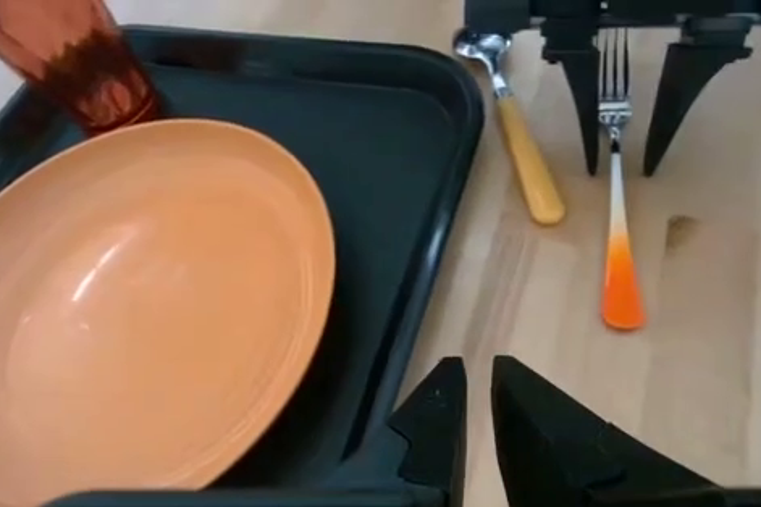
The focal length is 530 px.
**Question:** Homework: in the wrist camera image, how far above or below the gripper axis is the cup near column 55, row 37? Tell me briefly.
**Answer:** 0.096 metres up relative to the gripper axis.

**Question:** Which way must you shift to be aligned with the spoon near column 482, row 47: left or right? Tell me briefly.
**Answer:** Right.

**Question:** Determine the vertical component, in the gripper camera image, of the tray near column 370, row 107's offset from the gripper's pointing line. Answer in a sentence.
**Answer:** It's 0.055 metres up.

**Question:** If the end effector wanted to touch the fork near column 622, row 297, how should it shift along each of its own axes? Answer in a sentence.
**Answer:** Move 0.089 metres to the right, 0.038 metres down and 0.159 metres forward.

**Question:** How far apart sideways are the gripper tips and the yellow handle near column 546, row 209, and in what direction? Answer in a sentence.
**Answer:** It comes to 0.056 metres to the right.

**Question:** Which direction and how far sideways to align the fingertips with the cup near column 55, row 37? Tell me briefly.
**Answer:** Best guess: 0.241 metres to the left.

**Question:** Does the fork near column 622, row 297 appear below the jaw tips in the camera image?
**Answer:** No.

